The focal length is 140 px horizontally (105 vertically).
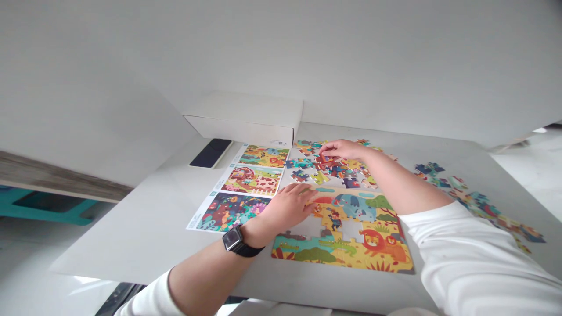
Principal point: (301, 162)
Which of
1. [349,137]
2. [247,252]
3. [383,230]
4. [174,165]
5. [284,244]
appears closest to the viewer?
[247,252]

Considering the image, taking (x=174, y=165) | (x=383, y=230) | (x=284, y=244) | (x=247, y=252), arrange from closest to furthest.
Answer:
(x=247, y=252) < (x=284, y=244) < (x=383, y=230) < (x=174, y=165)

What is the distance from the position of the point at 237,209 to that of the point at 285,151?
0.935 feet

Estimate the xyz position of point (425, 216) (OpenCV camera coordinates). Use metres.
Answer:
(0.249, 0.144, 0.278)

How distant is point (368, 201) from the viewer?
0.41 m

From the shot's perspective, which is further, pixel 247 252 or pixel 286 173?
pixel 286 173

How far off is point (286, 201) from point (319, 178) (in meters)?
0.18

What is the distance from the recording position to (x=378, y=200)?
0.41m

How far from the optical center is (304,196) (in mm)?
325

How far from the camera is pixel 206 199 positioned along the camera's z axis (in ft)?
1.24

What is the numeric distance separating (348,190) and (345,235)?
0.15 meters

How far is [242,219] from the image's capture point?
34.8 centimetres

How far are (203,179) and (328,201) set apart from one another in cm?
38.3

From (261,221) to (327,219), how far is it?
0.18 m

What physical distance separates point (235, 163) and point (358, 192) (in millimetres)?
416

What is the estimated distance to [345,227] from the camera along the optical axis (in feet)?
1.16

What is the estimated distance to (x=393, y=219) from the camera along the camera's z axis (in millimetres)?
377

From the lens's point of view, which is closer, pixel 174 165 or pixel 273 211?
pixel 273 211

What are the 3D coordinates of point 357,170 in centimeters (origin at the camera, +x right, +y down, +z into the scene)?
(19.3, 3.8, 47.9)

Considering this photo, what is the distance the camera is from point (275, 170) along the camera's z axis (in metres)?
0.46

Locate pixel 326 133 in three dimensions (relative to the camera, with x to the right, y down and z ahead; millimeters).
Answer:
(110, -173, 618)

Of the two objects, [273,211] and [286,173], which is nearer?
[273,211]

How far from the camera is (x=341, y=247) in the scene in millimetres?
322
